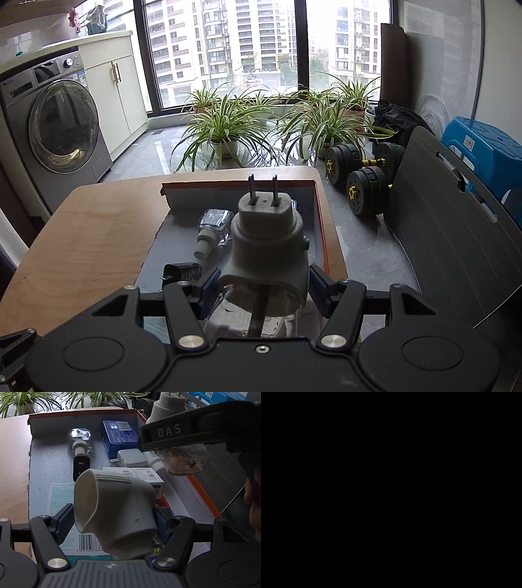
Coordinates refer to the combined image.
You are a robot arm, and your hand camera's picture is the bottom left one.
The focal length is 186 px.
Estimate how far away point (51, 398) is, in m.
1.10
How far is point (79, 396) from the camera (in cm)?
107.7
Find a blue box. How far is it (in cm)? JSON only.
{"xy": [120, 435], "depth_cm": 32.6}
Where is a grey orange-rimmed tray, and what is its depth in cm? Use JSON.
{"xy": [49, 459], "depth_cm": 30.5}
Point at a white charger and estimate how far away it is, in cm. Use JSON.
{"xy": [131, 457], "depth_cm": 29.3}
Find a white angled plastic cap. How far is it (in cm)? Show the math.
Location: (114, 509)
Endpoints: (111, 554), (119, 473)
Size in pixels = sqrt((119 - 111)**2 + (554 - 473)**2) = 81 px
Real size ~ 5.5 cm
Distance from the camera = focal length * real size / size in pixels = 186 * 5.5 / 81 = 12.6 cm
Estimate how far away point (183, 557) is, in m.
0.06
